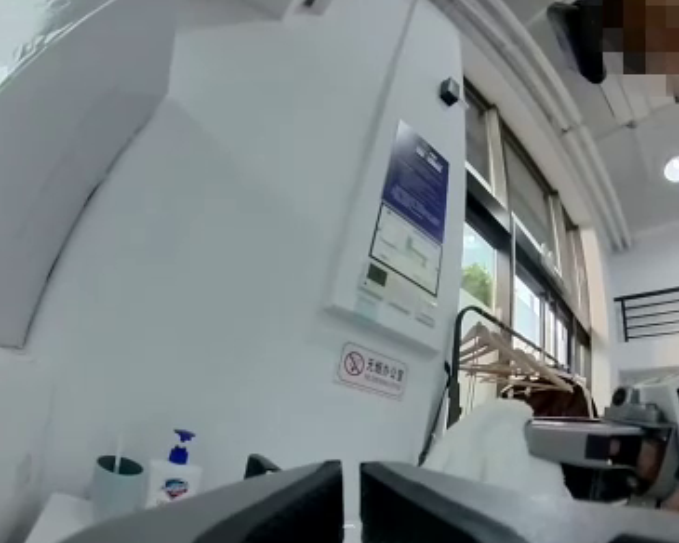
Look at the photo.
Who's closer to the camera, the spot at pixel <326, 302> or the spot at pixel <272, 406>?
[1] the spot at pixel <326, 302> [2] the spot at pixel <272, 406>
[2]
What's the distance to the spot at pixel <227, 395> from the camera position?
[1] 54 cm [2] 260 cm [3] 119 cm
[1]
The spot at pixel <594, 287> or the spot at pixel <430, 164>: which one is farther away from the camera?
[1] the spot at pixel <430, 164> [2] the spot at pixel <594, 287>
[2]
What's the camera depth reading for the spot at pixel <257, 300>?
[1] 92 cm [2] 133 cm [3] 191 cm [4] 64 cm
[4]
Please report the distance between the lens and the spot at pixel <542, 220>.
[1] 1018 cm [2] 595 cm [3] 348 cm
[3]
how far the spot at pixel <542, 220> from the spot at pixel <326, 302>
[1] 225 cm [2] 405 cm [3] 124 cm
[2]
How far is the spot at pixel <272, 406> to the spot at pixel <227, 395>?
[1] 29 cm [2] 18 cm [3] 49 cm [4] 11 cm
[4]
